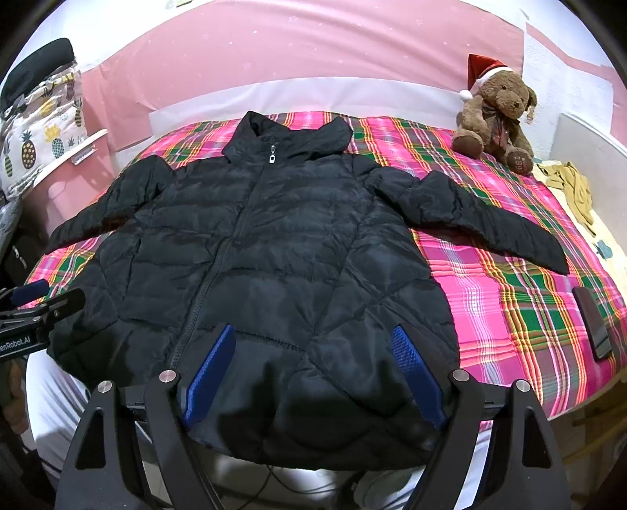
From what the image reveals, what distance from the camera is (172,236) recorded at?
0.301 m

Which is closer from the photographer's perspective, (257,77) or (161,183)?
(161,183)

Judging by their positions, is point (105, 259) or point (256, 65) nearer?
point (105, 259)

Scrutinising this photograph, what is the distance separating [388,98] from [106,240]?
0.992 metres

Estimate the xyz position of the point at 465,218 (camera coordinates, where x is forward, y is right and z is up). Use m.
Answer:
(0.300, 0.228, 0.066)

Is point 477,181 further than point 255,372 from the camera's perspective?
Yes

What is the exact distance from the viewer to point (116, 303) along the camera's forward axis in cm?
22.5

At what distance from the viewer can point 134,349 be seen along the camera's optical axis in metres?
0.178

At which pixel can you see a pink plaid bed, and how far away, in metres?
(509, 298), 0.238 metres

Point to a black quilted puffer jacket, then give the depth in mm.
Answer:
(254, 251), 273 mm

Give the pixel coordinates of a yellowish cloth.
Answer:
[572, 188]

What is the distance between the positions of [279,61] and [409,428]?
3.496 ft

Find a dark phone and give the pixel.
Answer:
[593,322]

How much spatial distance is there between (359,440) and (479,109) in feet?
3.092

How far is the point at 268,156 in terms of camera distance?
476 mm

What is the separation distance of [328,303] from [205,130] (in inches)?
34.94

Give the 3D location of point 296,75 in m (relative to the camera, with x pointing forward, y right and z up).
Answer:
(0.724, -0.056, 0.721)

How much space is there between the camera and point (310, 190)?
0.383 m

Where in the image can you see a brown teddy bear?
(493,114)

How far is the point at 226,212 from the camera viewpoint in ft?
1.151

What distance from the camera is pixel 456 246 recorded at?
32.8 cm

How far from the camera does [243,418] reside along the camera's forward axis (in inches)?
5.76
